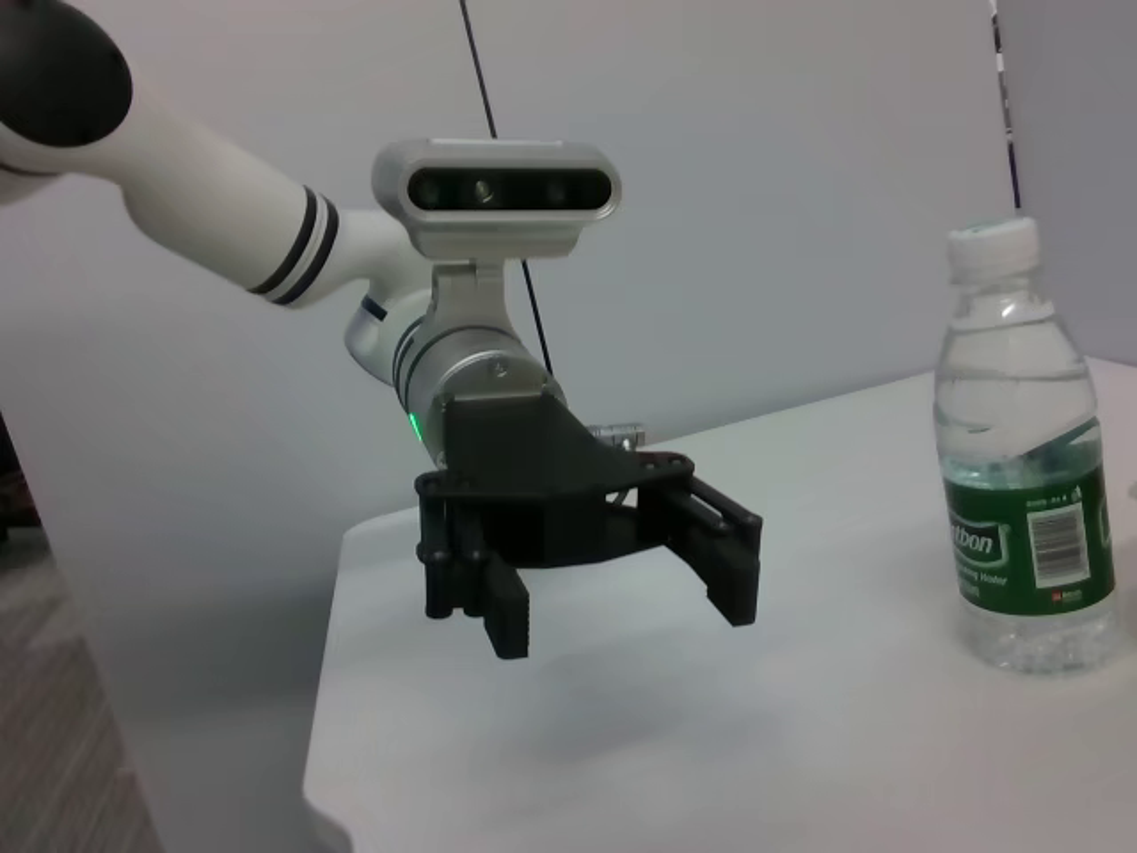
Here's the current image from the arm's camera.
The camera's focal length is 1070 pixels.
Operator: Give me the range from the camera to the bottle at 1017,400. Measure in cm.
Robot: 40.0 cm
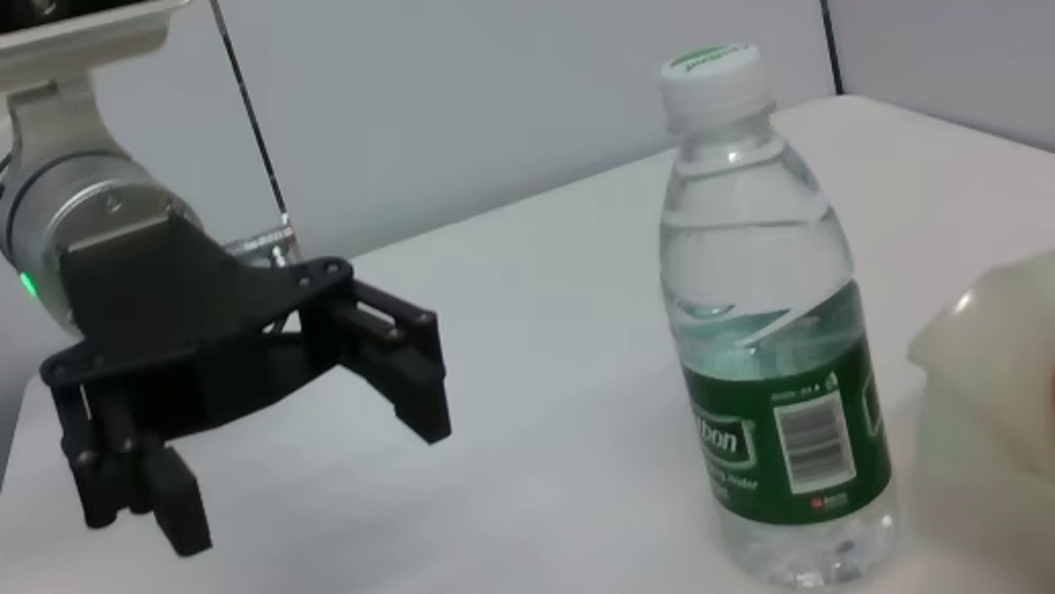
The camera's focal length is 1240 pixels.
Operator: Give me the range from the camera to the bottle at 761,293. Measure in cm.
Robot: 37.4 cm
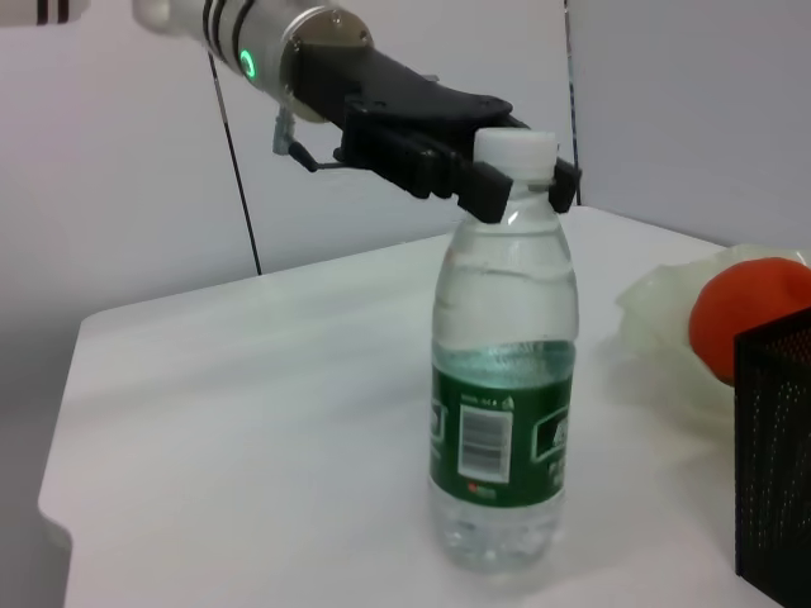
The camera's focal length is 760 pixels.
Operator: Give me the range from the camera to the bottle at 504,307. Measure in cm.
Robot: 30.1 cm
